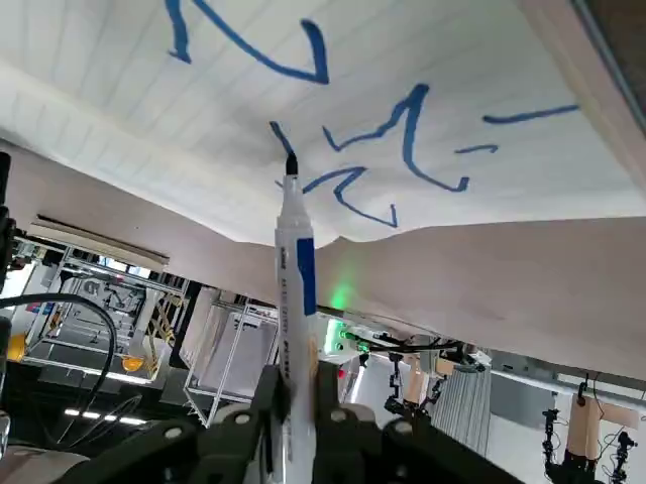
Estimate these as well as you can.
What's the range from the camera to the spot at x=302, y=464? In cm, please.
14.3 centimetres
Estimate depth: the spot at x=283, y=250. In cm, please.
12.8 centimetres
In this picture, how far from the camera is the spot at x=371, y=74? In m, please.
0.091 metres
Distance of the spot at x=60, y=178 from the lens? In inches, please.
13.8 inches
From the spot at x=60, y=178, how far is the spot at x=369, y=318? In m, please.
0.620 metres
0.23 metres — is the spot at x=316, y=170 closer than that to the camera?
yes
